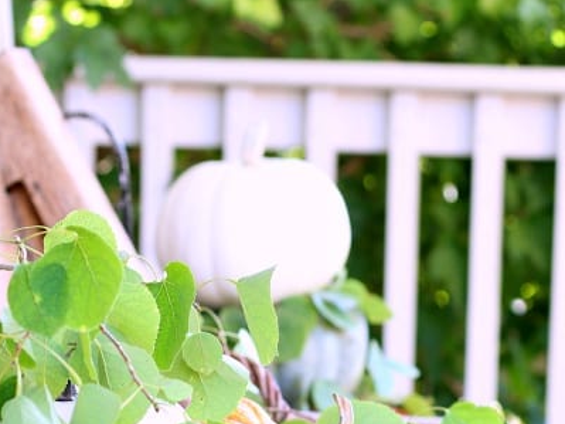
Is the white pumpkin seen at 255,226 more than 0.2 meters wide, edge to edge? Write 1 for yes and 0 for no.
1
